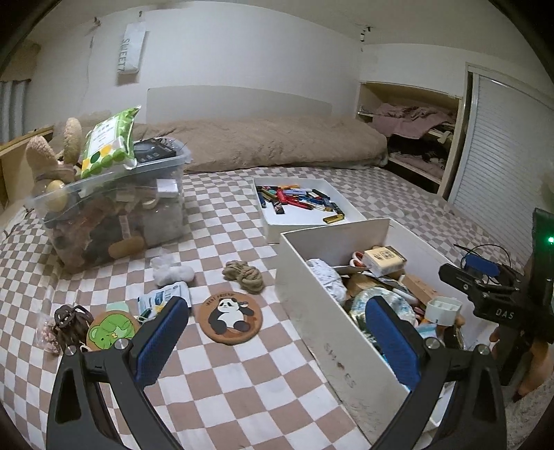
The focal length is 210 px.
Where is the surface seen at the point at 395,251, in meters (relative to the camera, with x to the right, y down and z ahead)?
(0.234, 0.026, 0.365)

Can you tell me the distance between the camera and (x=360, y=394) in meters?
0.164

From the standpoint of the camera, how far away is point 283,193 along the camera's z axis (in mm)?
678

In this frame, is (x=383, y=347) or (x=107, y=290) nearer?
(x=383, y=347)

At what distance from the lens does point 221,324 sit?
27.9 cm

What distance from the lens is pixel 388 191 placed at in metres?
0.883

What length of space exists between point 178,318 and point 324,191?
72.3cm

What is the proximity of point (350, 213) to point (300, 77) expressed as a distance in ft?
3.351

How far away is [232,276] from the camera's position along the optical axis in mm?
367

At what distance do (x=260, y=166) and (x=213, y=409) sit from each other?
3.016 feet

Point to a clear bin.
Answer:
[111,211]

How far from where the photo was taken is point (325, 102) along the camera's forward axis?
1.199 meters

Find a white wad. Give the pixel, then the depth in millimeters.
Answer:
[172, 273], 325 millimeters

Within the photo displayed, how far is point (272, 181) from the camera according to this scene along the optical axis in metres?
0.729

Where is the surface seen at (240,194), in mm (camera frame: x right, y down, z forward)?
(-111, -139, 675)

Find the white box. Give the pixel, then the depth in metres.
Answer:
(312,298), 0.242 metres

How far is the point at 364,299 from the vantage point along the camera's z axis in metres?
0.240

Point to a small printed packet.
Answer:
(165,298)

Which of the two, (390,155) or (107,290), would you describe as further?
(390,155)

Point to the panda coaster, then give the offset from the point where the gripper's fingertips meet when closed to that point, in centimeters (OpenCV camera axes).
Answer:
(231, 317), offset (-6.3, 8.3, 16.2)

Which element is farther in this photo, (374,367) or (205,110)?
(205,110)

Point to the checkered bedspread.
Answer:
(222,377)

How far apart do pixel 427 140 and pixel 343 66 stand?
30.32 inches
